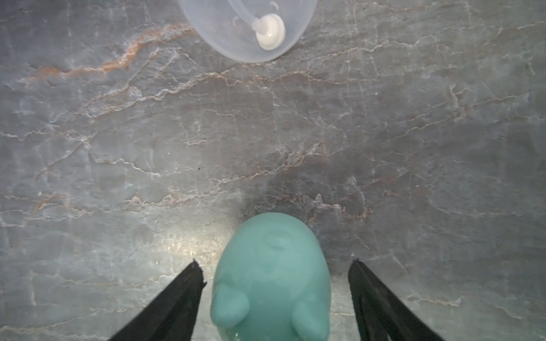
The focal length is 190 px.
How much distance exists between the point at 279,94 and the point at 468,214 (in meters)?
0.147

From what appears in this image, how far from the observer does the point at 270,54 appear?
131mm

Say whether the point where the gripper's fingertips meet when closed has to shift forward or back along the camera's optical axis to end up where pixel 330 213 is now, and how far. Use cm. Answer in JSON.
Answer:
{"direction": "forward", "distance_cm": 3.4}

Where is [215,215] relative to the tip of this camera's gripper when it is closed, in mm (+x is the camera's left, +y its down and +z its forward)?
(41, -19, 36)

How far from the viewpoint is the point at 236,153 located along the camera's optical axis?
13.2cm

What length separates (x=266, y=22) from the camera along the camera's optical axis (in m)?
0.122

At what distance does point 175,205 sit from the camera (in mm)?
132

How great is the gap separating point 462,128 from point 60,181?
0.280 metres

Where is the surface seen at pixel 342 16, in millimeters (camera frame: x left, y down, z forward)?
(-47, -96, 132)

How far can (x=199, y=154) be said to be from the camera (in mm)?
132

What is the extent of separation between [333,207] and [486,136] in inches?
4.37

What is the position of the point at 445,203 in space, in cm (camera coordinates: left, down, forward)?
(-11.4, 2.4, 12.8)

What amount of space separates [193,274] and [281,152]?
8.2cm

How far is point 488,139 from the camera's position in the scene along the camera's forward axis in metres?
0.127

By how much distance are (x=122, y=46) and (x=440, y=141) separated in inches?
9.01

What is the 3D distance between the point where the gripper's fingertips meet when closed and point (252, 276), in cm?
1.7

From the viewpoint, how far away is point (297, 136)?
131mm

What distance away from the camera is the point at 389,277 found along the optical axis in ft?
0.419

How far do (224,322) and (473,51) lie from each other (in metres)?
0.207

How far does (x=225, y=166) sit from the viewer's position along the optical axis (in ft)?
0.432

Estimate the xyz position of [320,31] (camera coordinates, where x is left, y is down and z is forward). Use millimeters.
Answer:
(-32, -87, 132)

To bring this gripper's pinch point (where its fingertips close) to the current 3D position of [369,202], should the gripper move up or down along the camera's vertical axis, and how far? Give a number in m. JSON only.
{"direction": "up", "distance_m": 0.028}
